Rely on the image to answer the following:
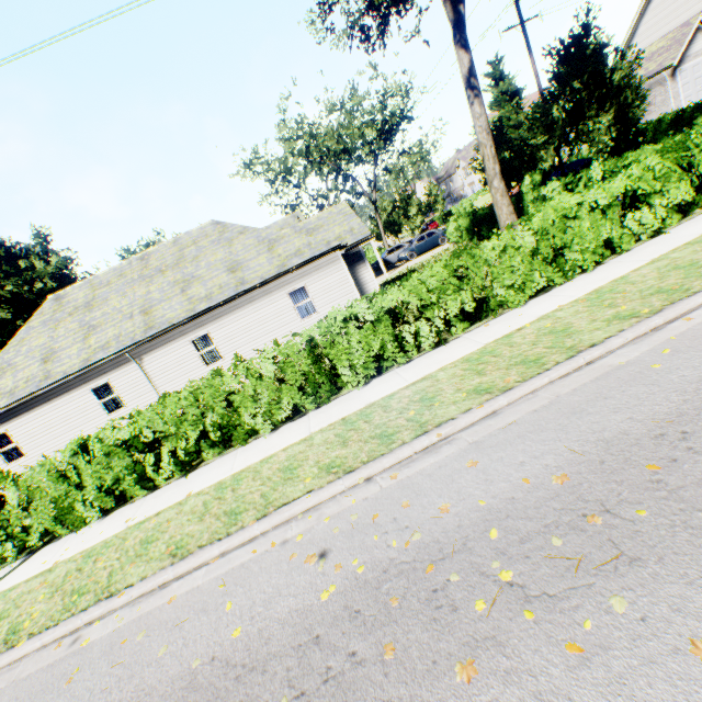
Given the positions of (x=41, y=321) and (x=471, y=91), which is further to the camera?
(x=41, y=321)

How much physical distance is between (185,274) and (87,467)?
12330 mm

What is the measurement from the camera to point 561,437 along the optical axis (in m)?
4.12

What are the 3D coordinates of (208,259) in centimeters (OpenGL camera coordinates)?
(-727, 469, -1797)

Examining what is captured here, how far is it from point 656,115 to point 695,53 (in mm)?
4092

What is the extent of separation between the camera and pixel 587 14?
46.5ft

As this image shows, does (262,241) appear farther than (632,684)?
Yes

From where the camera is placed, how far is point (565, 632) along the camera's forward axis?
7.99ft

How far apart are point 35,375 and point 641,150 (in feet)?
83.9

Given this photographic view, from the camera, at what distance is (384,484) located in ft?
15.7

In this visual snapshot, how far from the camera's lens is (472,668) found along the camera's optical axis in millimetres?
2479

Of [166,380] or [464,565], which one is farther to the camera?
[166,380]

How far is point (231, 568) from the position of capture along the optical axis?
15.0 feet

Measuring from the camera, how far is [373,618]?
123 inches

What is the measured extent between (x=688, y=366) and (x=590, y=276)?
448cm

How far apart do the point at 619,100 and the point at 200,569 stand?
22.4 meters

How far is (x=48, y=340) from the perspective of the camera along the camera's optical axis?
1734 centimetres

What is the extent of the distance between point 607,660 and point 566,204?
950 cm

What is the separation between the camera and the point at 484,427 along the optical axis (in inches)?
195

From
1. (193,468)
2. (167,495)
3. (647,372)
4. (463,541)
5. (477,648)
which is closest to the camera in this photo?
(477,648)

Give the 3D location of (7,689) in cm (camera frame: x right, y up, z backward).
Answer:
(-430, -423, -439)

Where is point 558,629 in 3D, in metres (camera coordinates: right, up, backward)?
(1.46, -1.96, -2.47)

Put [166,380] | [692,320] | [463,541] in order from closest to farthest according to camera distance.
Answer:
[463,541] → [692,320] → [166,380]
